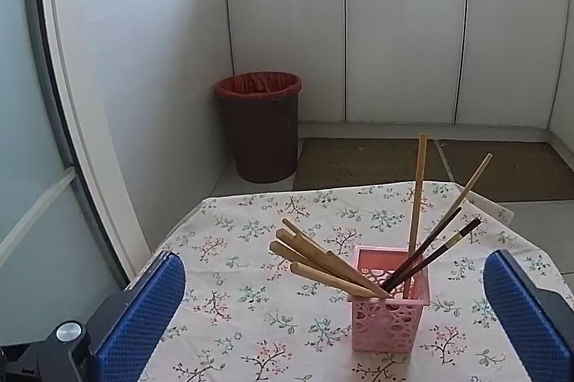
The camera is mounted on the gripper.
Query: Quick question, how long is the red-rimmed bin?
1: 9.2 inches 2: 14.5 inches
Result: 2: 14.5 inches
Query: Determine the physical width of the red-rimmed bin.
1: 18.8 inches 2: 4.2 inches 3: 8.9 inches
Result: 3: 8.9 inches
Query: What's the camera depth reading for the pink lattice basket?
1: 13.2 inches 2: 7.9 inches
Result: 1: 13.2 inches
